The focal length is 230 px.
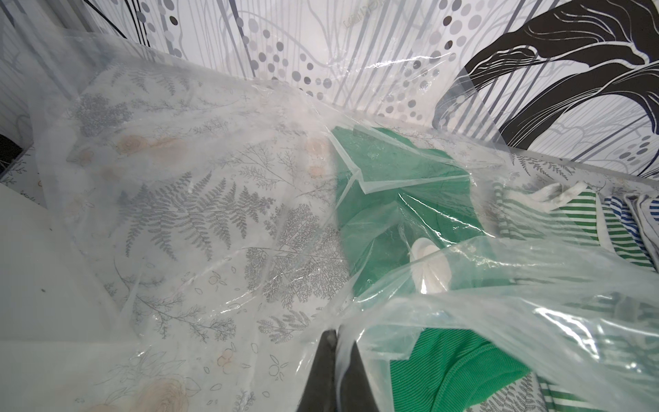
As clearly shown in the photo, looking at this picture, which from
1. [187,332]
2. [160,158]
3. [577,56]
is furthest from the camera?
[577,56]

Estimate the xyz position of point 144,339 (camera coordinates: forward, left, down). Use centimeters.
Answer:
(18.8, 15.3, 10.2)

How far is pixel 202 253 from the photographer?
0.745 ft

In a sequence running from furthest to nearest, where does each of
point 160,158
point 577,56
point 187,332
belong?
1. point 577,56
2. point 160,158
3. point 187,332

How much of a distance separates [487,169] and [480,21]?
0.19 m

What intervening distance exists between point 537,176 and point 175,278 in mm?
504

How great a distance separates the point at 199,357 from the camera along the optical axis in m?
0.19

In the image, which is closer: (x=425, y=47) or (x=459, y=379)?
(x=459, y=379)

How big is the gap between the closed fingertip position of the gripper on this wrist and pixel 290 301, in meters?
0.14

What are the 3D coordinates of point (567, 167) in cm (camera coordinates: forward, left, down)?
(39.3, -40.1, -6.1)

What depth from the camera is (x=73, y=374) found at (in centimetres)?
17.0

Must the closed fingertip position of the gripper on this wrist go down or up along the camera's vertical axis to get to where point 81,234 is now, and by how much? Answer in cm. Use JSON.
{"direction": "up", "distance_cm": 2.5}

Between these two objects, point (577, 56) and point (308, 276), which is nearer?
point (308, 276)

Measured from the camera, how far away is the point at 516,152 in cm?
40.2

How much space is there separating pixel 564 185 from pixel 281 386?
1.582 ft

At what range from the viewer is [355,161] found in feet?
1.04

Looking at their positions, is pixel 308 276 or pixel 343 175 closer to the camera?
pixel 308 276

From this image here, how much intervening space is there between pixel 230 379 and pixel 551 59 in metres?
0.51

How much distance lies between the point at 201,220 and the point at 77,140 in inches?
6.60

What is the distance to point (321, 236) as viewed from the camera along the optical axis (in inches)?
10.17

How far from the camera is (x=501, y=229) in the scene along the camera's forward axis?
1.013 feet

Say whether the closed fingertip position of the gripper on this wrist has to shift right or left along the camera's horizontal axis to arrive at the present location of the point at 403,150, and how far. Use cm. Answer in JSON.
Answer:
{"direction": "right", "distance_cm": 10.7}

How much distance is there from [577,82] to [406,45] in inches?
9.82

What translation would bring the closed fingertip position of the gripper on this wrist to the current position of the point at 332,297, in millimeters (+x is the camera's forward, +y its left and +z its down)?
(136, 0, 36)

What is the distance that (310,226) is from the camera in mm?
262

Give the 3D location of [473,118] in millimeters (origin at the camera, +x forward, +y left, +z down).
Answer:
(382, -233, -135)

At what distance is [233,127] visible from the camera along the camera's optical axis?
1.009ft
